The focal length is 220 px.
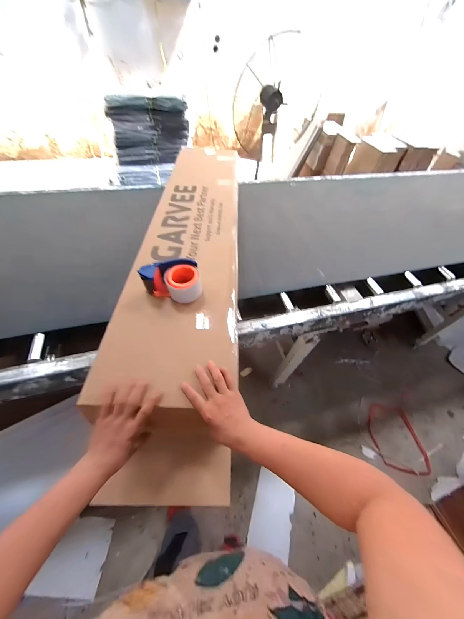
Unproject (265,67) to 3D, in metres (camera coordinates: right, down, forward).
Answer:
(0.249, -1.818, 1.678)

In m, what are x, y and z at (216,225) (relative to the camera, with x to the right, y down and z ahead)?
(-0.052, -0.284, 0.760)

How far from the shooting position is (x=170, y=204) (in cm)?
83.0

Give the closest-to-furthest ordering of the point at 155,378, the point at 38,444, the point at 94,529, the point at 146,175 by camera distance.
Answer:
the point at 155,378 < the point at 94,529 < the point at 38,444 < the point at 146,175

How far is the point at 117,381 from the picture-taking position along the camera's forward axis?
1.407 ft

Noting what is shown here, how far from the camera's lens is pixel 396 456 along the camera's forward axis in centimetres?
129.0

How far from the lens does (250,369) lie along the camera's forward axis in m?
1.506

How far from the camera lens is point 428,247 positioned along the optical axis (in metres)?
1.389

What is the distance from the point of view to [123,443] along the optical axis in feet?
1.250

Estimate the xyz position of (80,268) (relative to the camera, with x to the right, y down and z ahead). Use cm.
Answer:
(-86.6, -23.2, 127.7)

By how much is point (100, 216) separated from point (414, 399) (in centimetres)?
223.7

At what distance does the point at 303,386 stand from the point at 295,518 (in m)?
0.639

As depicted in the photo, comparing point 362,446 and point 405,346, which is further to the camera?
point 405,346

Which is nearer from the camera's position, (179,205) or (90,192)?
(179,205)

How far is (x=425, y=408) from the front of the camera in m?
1.421

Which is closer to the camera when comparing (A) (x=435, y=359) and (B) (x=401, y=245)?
(B) (x=401, y=245)

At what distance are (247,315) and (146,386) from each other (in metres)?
0.591

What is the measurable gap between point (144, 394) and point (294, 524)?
1153mm

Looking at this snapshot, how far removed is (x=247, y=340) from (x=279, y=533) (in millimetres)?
983

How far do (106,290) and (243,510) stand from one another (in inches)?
56.78

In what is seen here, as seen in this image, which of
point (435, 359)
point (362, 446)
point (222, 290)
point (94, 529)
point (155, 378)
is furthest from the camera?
point (435, 359)

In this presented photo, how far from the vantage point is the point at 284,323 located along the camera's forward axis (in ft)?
2.502

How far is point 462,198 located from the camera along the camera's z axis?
1.251m
